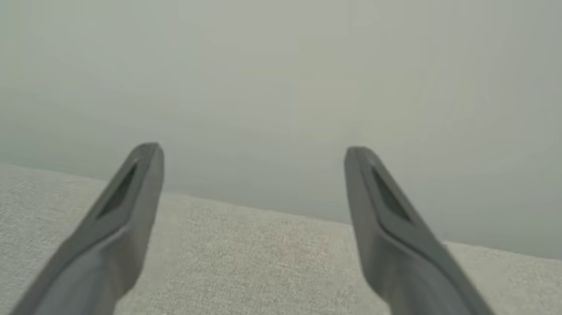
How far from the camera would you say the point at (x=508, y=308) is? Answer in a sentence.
The range from the camera to the point at (x=508, y=308) is 36.9 cm.
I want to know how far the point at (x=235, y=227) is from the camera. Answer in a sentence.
Measured from the camera, the point at (x=235, y=227) is 41.9 cm away.
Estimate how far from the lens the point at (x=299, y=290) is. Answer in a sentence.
The camera is separated from the point at (x=299, y=290) by 35.3 cm.
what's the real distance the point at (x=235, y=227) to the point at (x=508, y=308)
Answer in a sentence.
The point at (x=235, y=227) and the point at (x=508, y=308) sit about 22.2 cm from each other.
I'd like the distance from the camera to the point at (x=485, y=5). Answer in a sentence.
The z-distance from the camera to the point at (x=485, y=5) is 51.5 cm.
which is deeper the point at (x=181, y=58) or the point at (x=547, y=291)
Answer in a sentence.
Checking the point at (x=181, y=58) against the point at (x=547, y=291), the farther from the camera turns out to be the point at (x=181, y=58).
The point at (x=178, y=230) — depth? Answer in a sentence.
The point at (x=178, y=230) appears at a camera distance of 40.2 cm.
